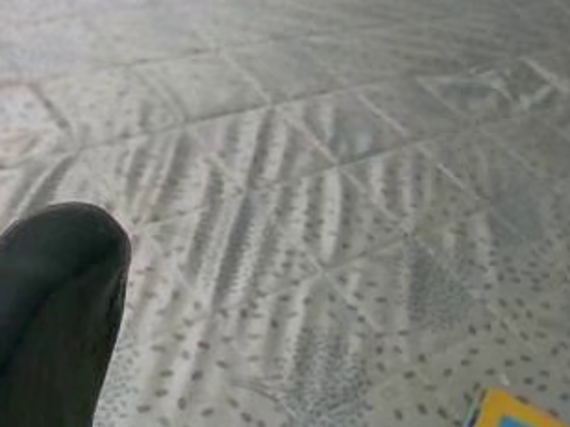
| pixel [532, 390] vs pixel [26, 339] depth delta | 48.0 centimeters |
| depth to pixel [248, 63] | 78.0 centimeters |
| camera depth of pixel [395, 426] | 50.3 centimeters |
| distance from pixel [532, 390] to pixel [435, 220] | 17.7 centimeters |
| distance from camera to pixel [435, 220] | 66.5 centimeters |
| pixel [489, 337] depth estimate | 57.9 centimeters |
| pixel [193, 161] depth value | 65.3 centimeters |
| pixel [489, 337]–pixel [248, 63] distance | 38.0 centimeters |
